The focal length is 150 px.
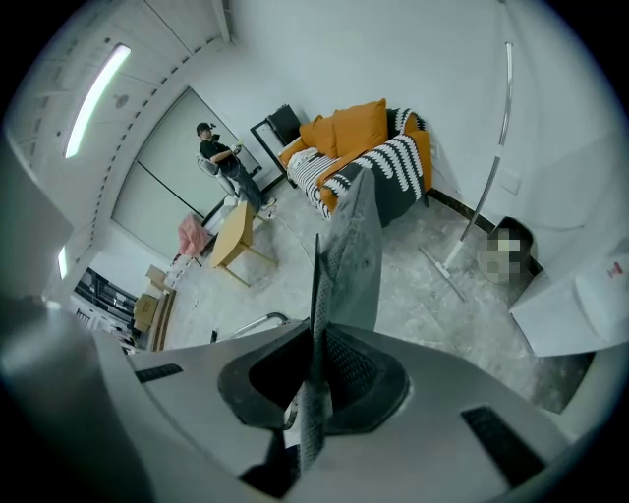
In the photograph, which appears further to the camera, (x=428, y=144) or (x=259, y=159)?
(x=259, y=159)

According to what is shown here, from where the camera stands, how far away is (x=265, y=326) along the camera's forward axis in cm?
109.9

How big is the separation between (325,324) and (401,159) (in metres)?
0.800

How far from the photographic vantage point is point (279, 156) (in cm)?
169.1

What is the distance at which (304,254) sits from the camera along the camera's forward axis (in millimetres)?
1312

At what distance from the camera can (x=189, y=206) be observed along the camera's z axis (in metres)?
2.634

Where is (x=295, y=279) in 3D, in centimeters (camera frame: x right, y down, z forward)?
(-16.5, 22.3, 121.2)

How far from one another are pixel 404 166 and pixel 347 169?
0.960 ft

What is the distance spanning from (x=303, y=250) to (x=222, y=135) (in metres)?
2.747

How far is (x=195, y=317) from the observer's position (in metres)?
1.852

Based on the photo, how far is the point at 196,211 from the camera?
2.762m

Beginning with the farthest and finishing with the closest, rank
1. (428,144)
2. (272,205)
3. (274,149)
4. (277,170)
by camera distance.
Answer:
1. (277,170)
2. (272,205)
3. (274,149)
4. (428,144)

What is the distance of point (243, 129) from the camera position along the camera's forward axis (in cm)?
205.2

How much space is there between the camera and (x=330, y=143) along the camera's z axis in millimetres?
1076

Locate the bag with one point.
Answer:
(359,264)

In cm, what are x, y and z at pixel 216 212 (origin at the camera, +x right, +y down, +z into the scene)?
(-220.1, -89.4, 291.3)

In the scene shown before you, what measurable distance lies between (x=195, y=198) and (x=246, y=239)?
2.640 m

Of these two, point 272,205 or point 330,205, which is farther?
point 272,205
